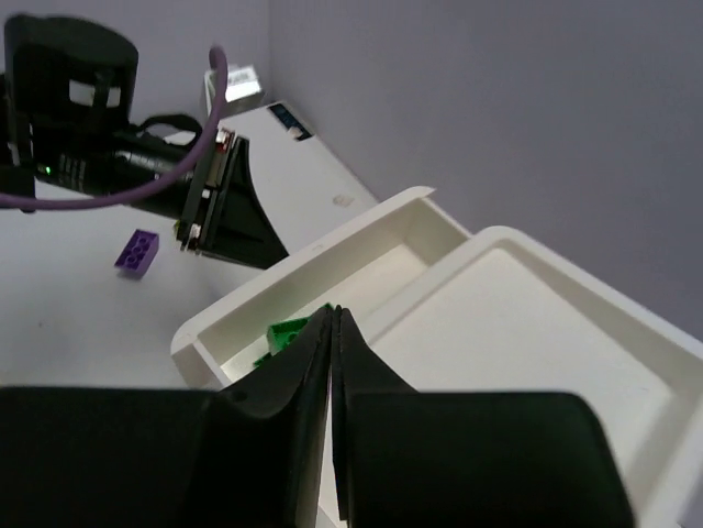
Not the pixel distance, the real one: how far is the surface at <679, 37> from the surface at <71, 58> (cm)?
~41.1 cm
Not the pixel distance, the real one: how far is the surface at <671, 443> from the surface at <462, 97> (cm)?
~38.4 cm
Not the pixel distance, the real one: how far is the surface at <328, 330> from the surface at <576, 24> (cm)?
~38.2 cm
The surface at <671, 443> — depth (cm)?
~26.6 cm
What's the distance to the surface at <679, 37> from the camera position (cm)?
~31.0 cm
